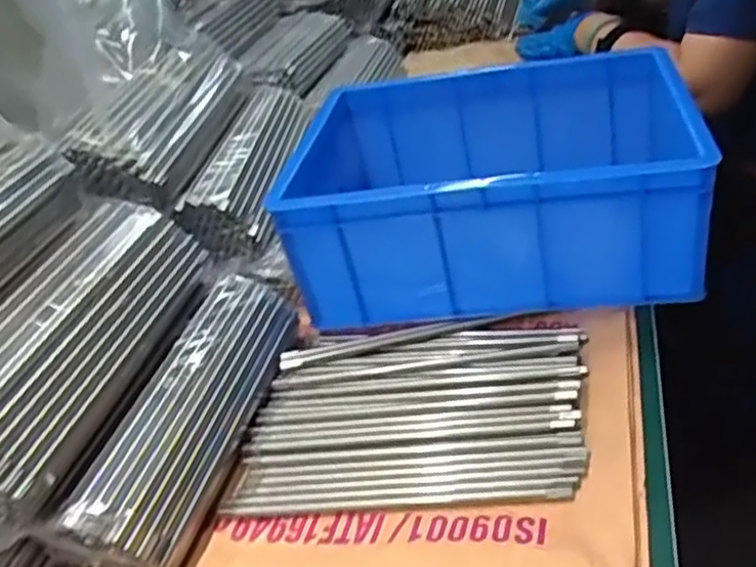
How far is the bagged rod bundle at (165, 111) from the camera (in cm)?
66.5
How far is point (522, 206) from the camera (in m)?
0.584
